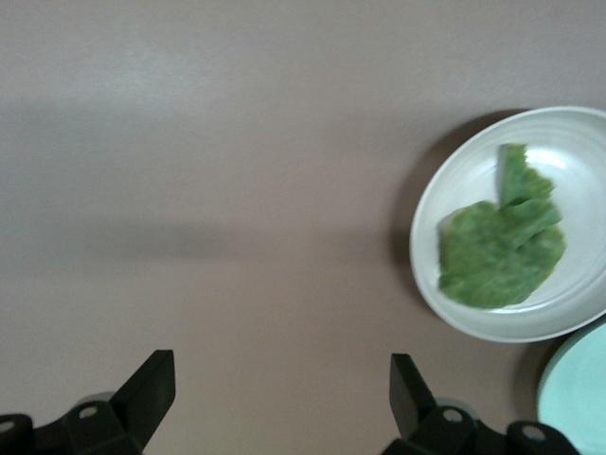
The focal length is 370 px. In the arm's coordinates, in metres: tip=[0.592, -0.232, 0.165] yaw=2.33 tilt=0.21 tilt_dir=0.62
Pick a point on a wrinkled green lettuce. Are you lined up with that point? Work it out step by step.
Wrinkled green lettuce: pixel (499, 250)
Going straight down, the gripper lands at: (299, 245)
Gap right in the image ≈ 0.166 m
Gap up in the image ≈ 0.001 m
Image right, in the arm's axes = (cos(yaw), sin(yaw)) = (cos(2.33), sin(2.33)) = (-0.688, 0.725)
Image up, in the arm's axes = (-sin(yaw), cos(yaw)) = (-0.725, -0.688)
Move = gap right * image right + gap up * image up = 0.166 * (-0.688, 0.725) + 0.001 * (-0.725, -0.688) = (-0.115, 0.120) m
New position = tip + move = (0.592, -0.232) + (-0.115, 0.120) = (0.477, -0.112) m
Length of the move = sqrt((-0.115)^2 + 0.120^2) = 0.166 m
Lined up (within 0.02 m)? 0.166 >= 0.02, so no
